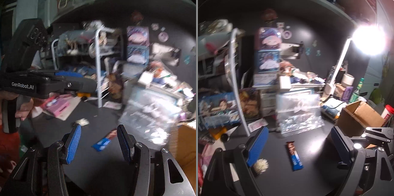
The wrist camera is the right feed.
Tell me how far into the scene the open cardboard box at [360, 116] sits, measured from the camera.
33.7cm
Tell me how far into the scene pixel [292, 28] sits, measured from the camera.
39.9cm
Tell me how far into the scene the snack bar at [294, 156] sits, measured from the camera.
26.6cm
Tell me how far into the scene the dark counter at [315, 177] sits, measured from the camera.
21.1cm
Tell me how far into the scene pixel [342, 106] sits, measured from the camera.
45.0cm
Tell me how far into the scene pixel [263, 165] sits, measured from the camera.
20.4cm
